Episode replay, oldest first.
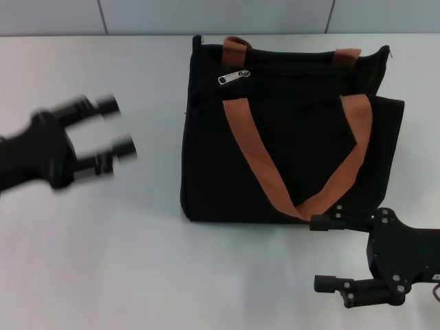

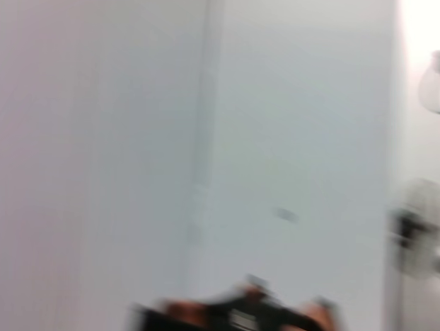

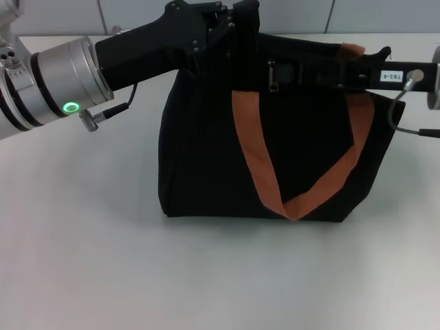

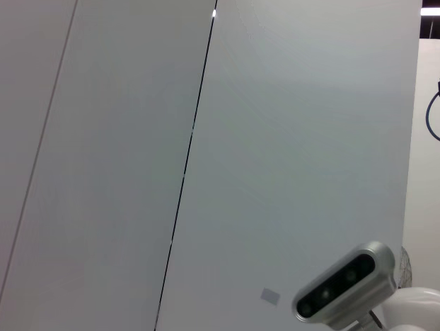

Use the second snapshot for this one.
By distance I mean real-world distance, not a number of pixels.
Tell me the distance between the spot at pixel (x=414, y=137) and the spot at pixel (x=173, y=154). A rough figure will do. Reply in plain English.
approx 59 in
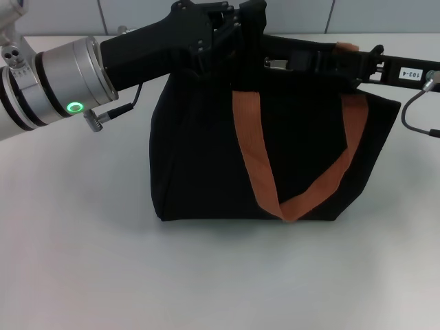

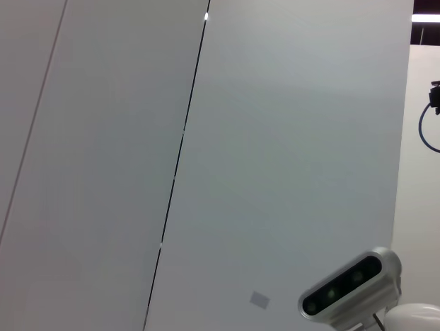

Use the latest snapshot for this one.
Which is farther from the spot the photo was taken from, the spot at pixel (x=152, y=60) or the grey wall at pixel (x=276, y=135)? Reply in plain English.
The grey wall at pixel (x=276, y=135) is the more distant one.
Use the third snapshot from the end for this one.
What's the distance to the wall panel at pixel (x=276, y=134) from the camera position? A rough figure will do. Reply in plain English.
Roughly 31 in from the viewpoint.
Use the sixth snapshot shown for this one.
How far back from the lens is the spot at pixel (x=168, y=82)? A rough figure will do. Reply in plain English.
Roughly 29 in from the viewpoint.
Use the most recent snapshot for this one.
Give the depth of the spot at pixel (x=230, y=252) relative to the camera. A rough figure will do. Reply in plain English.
About 30 in.
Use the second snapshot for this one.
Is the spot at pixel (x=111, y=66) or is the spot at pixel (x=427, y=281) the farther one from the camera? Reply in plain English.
That would be the spot at pixel (x=427, y=281).
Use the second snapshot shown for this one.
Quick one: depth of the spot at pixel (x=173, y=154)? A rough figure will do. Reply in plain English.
Roughly 34 in from the viewpoint.
